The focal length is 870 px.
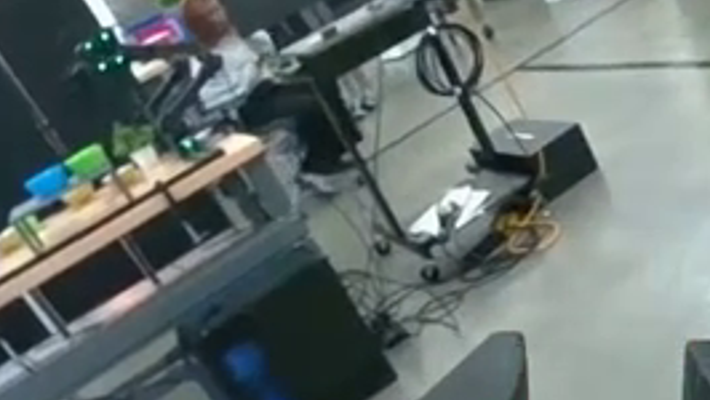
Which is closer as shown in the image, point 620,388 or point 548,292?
point 620,388

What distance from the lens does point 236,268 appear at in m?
2.945

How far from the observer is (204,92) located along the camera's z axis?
3.729 metres

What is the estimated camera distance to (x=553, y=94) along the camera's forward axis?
4.502 m

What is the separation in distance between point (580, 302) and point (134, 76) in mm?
1921

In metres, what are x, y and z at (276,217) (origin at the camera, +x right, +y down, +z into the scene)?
(-0.272, 0.066, 3.301)

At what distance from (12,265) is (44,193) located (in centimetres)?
33.9

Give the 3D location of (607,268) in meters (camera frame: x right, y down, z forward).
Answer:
(0.824, 0.223, 2.740)

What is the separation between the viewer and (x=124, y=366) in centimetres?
322.1

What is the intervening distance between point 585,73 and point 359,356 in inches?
97.50

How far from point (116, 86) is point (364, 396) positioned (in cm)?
166.3

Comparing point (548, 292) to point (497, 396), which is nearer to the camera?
point (497, 396)

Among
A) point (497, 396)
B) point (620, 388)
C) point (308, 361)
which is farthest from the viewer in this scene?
point (308, 361)

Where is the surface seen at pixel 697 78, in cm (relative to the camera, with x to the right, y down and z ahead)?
(156.2, -56.2, 376.2)

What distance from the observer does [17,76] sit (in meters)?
4.133

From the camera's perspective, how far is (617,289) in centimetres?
258.5

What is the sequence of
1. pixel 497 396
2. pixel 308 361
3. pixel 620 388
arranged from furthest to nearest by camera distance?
pixel 308 361 > pixel 620 388 > pixel 497 396

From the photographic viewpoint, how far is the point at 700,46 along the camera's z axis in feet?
13.556

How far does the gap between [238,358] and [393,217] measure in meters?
1.126

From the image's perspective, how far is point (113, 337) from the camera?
2991mm

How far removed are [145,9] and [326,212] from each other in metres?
1.347

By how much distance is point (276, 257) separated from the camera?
286.5 cm
